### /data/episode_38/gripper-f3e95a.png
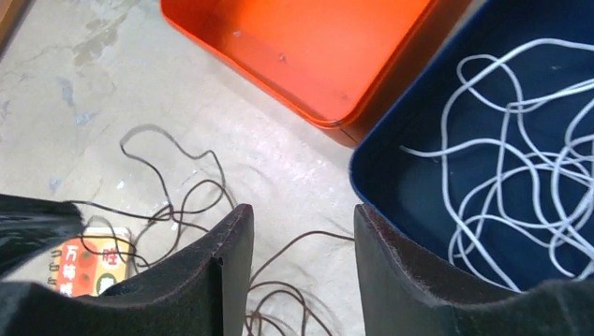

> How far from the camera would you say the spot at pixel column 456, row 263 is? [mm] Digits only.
250
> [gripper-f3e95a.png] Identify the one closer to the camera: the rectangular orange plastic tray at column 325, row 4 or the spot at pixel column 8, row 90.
rectangular orange plastic tray at column 325, row 4
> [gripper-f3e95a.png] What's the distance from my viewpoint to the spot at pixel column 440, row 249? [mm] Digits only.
255
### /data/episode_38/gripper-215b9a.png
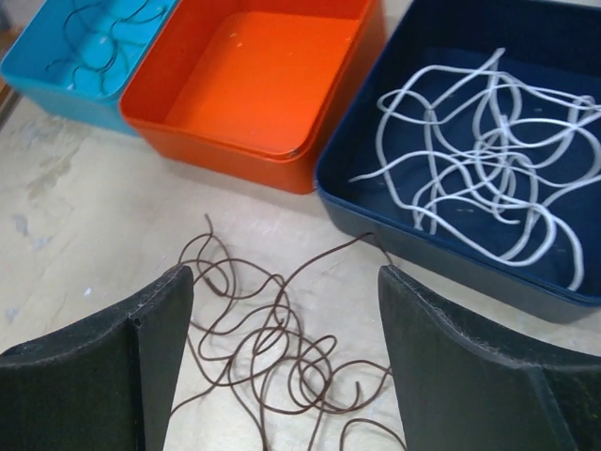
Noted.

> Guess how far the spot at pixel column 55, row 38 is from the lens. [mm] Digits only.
464
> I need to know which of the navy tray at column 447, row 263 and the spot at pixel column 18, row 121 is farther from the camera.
spot at pixel column 18, row 121
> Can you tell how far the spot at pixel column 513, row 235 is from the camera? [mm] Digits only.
274
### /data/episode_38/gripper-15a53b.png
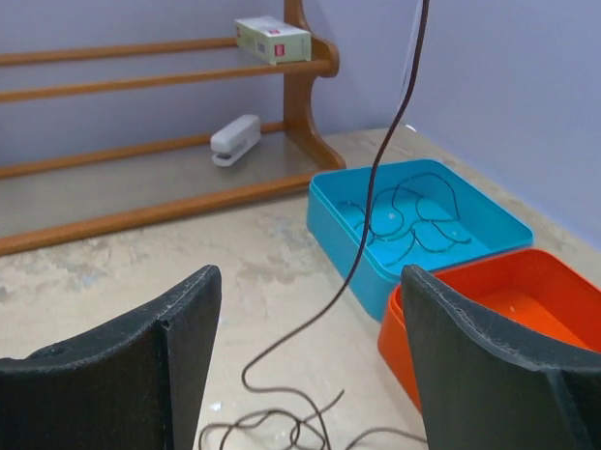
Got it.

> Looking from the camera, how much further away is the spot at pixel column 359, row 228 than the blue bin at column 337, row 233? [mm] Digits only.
72
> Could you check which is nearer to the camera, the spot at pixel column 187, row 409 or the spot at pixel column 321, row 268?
spot at pixel column 187, row 409
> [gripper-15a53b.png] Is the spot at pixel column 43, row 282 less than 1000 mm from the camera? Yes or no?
yes
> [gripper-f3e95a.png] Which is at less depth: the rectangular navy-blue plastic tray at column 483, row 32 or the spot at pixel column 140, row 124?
rectangular navy-blue plastic tray at column 483, row 32
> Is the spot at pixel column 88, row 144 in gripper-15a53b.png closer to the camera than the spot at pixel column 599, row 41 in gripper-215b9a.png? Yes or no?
no
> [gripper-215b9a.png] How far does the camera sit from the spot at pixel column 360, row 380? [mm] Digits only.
268
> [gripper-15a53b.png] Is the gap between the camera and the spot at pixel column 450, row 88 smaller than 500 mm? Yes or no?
no
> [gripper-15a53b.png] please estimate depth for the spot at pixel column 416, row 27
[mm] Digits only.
736
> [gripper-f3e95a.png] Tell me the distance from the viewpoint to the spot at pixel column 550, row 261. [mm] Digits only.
231
